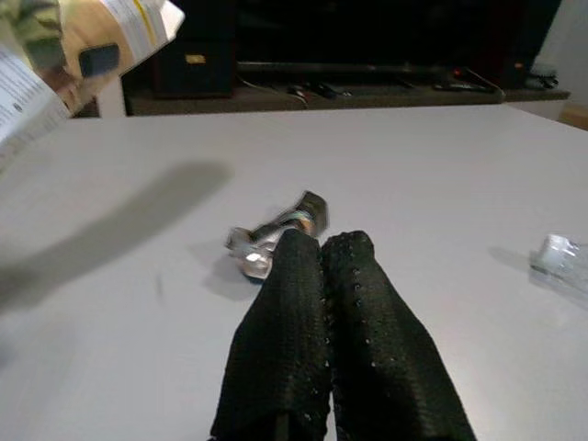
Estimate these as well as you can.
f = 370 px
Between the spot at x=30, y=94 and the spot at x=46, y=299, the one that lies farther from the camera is the spot at x=46, y=299.
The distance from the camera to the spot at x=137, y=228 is 326 millimeters.
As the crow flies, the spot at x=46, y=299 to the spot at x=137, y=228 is 94 millimeters.
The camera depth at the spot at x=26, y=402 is 188 millimeters.
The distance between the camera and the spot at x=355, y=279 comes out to 73 millimeters.
